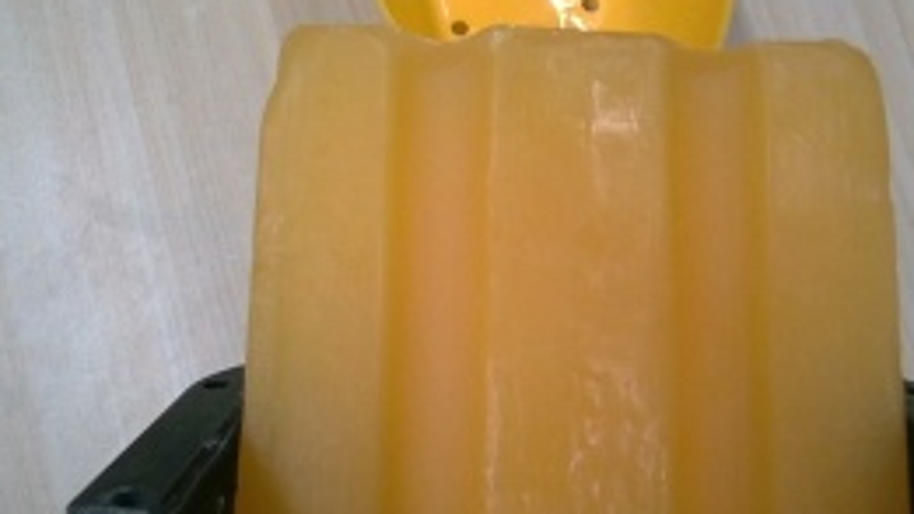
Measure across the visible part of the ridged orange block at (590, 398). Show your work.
Physical size: about 6.5 cm
Endpoints: (250, 398), (898, 398)
Apparent size = 898 - 250 = 648 px
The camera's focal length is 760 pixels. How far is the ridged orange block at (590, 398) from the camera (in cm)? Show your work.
Distance from the camera = focal length * physical size / apparent size = 760 * 6.5 / 648 = 7.6 cm
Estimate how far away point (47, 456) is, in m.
0.182
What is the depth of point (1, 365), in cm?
18.5
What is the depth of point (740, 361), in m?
0.076
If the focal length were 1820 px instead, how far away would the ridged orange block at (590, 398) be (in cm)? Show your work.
Distance from the camera = focal length * physical size / apparent size = 1820 * 6.5 / 648 = 18.3 cm
